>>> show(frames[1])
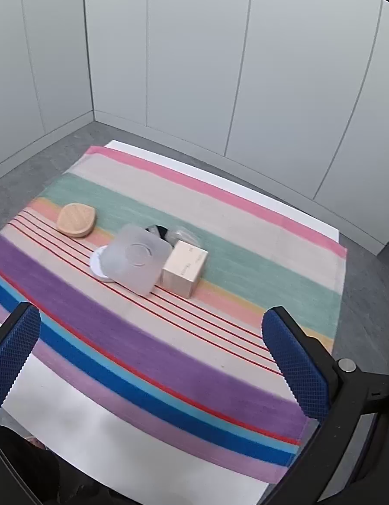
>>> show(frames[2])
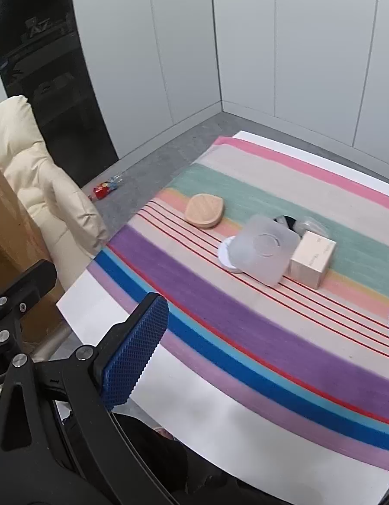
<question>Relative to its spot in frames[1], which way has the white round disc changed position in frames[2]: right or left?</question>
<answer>right</answer>
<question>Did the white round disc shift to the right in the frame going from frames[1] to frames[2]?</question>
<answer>yes</answer>
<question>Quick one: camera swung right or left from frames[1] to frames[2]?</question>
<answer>left</answer>
